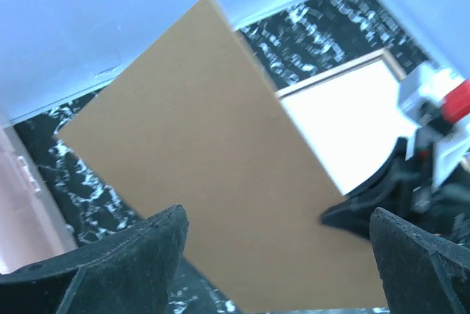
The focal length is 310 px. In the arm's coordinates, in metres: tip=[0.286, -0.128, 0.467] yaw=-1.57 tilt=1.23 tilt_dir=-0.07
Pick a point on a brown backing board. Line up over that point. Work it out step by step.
Brown backing board: at (184, 133)
Spot straight below the gripper: (244, 256)
Error right in the picture ≈ -0.066 m
Error up in the picture ≈ 0.094 m
Picture right, in the arm's axes = (cos(yaw), sin(yaw)) = (cos(-1.57), sin(-1.57)) = (0.001, -1.000)
Picture up, in the arm's axes = (-sin(yaw), cos(yaw)) = (1.000, 0.001)
Move = error right · picture right + error up · picture up = -0.066 · (0.001, -1.000) + 0.094 · (1.000, 0.001) = (0.094, 0.066) m
Target = tip + move = (0.286, -0.128) + (0.094, 0.066) = (0.380, -0.062) m
Length of the move = √(0.094² + 0.066²) = 0.115 m
Lined up to begin with (within 0.02 m)? 0.115 ≥ 0.02, so no
